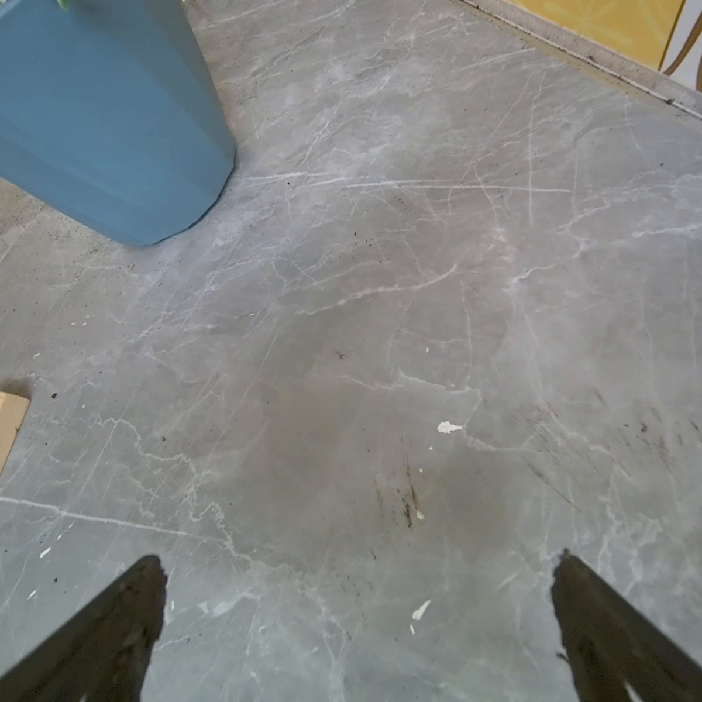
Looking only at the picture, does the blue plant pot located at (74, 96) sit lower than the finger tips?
nope
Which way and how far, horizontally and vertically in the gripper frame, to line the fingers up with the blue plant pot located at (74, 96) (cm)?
left 11.6 cm, then up 10.4 cm
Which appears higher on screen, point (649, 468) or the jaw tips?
point (649, 468)
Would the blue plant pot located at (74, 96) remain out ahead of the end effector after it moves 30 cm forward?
nope
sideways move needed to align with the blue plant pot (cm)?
left 11.6 cm
